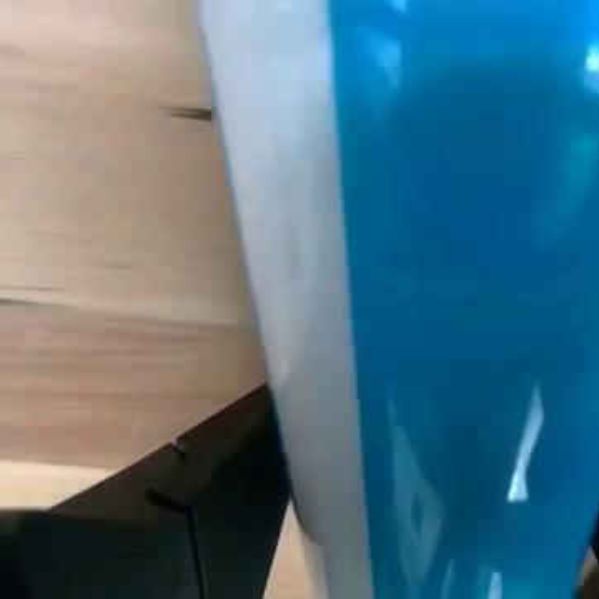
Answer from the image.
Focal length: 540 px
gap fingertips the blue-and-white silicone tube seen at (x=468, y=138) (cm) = 7.1
